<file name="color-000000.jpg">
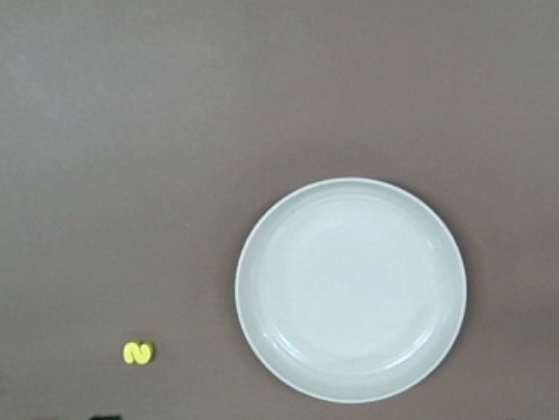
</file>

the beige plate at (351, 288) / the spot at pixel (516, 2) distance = 28.2 centimeters
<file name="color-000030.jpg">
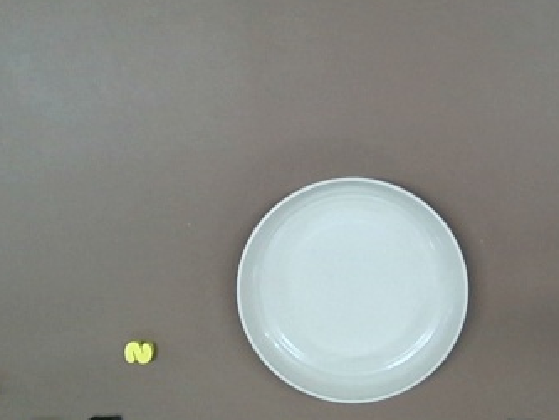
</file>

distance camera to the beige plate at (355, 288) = 57.3 centimeters
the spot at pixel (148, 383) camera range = 61.9 centimeters
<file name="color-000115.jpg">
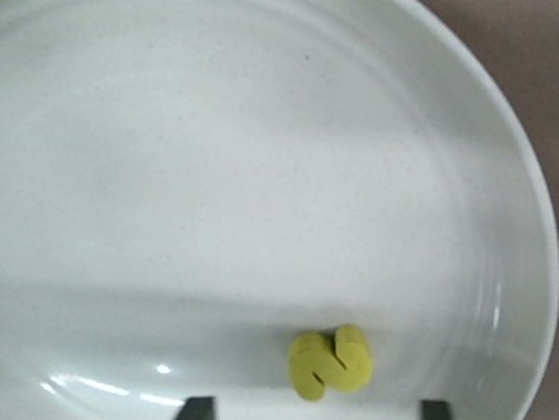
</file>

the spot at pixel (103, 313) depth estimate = 19.3 centimeters
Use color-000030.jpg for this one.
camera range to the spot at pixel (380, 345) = 57.6 centimeters
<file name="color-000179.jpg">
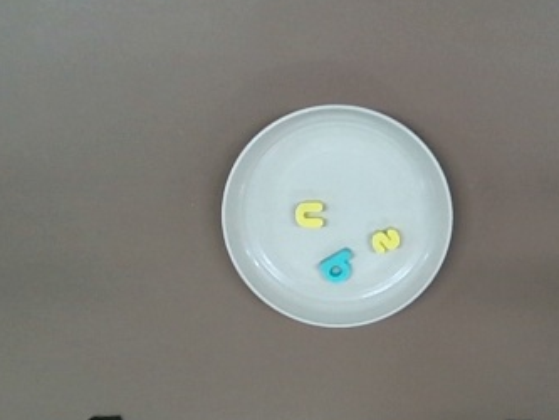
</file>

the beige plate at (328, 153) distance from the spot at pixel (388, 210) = 7.3 centimeters
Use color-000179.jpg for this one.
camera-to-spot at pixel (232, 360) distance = 63.0 centimeters
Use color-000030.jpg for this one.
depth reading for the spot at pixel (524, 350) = 55.9 centimeters
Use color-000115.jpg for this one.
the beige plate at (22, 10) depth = 15.7 centimeters
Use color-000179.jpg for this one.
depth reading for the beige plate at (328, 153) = 56.4 centimeters
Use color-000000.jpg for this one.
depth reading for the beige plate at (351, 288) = 57.4 centimeters
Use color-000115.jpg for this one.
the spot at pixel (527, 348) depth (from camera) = 16.5 centimeters
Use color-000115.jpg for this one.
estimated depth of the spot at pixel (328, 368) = 18.7 centimeters
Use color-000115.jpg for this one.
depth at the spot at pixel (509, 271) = 16.4 centimeters
